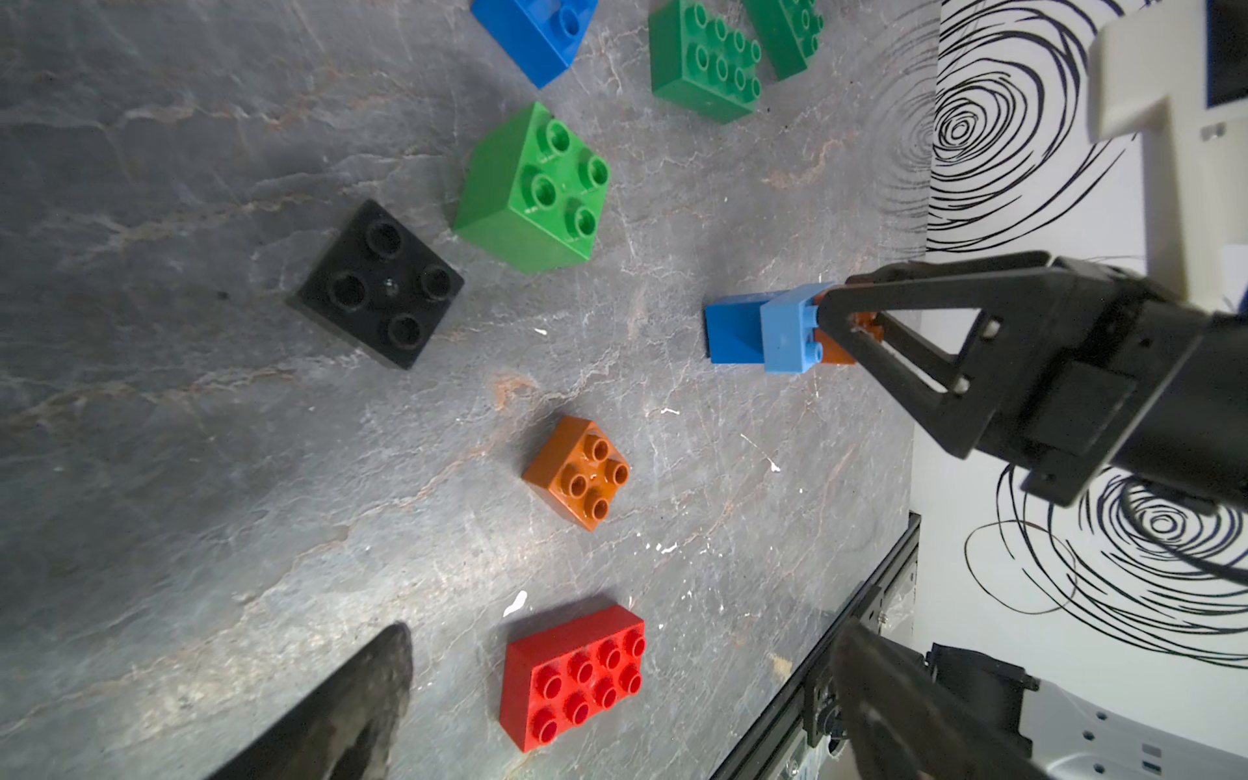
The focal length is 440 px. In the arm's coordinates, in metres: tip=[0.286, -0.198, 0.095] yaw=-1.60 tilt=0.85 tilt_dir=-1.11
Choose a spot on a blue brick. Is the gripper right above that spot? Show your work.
Blue brick: pixel (535, 28)
Spot straight below the gripper: (447, 525)
Error right in the image ≈ 0.026 m
Error up in the image ≈ 0.158 m
Image right, in the arm's axes = (cos(yaw), sin(yaw)) = (cos(-1.60), sin(-1.60)) = (-0.029, -1.000)
Image up, in the arm's axes = (-sin(yaw), cos(yaw)) = (1.000, -0.029)
Move = error right × image right + error up × image up = 0.026 × (-0.029, -1.000) + 0.158 × (1.000, -0.029) = (0.157, -0.031) m
Target = tip + move = (0.286, -0.198) + (0.157, -0.031) = (0.443, -0.229) m
Length of the move = √(0.157² + (-0.031)²) = 0.160 m
Lined up (within 0.02 m)? 0.160 ≥ 0.02, so no
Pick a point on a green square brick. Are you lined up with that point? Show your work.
Green square brick: pixel (535, 188)
Spot straight below the gripper: (447, 525)
Error right in the image ≈ 0.010 m
Error up in the image ≈ 0.101 m
Image right, in the arm's axes = (cos(yaw), sin(yaw)) = (cos(-1.60), sin(-1.60)) = (-0.029, -1.000)
Image up, in the arm's axes = (-sin(yaw), cos(yaw)) = (1.000, -0.029)
Move = error right × image right + error up × image up = 0.010 × (-0.029, -1.000) + 0.101 × (1.000, -0.029) = (0.101, -0.013) m
Target = tip + move = (0.286, -0.198) + (0.101, -0.013) = (0.387, -0.211) m
Length of the move = √(0.101² + (-0.013)²) = 0.102 m
Lined up (within 0.02 m)? 0.102 ≥ 0.02, so no
